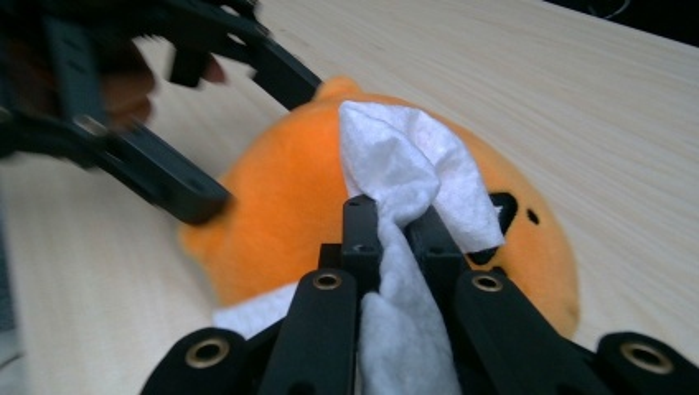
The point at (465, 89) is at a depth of 32.4 centimeters.
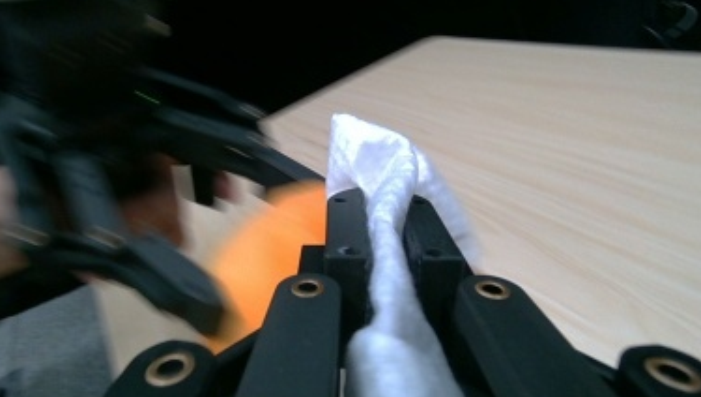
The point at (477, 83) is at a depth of 50.2 centimeters.
